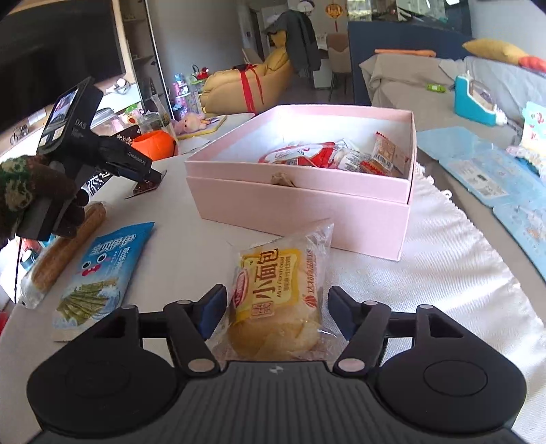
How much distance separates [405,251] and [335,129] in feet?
0.694

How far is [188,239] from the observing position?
0.782 feet

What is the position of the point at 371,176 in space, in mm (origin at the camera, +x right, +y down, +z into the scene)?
(59, -34, 148)

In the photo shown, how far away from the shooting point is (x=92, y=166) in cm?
23.4

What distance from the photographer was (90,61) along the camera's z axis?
53.79 inches

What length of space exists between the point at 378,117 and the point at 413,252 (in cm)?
19.7

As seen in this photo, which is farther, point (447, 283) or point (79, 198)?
point (79, 198)

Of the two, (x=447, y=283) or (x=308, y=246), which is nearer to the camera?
(x=308, y=246)

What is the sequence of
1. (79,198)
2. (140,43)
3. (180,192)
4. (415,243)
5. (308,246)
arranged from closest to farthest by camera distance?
(308,246)
(415,243)
(79,198)
(180,192)
(140,43)

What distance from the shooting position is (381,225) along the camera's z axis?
0.538 feet

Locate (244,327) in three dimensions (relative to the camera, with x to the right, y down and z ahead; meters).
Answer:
(-0.014, 0.042, 0.104)

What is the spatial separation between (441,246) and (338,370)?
0.561 feet

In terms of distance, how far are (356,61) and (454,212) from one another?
1747 mm

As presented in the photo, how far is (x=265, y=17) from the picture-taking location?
440.3 cm

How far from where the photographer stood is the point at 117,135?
0.653 metres

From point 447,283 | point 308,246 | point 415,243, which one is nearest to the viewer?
point 308,246

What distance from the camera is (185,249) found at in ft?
0.748

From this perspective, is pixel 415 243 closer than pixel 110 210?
Yes

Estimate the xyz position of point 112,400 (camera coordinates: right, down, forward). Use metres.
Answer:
(-0.036, 0.037, 0.037)

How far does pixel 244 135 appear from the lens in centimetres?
29.2

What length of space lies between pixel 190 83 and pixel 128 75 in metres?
1.388

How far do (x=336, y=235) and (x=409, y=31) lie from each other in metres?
1.842

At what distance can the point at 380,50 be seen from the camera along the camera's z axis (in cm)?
125.7
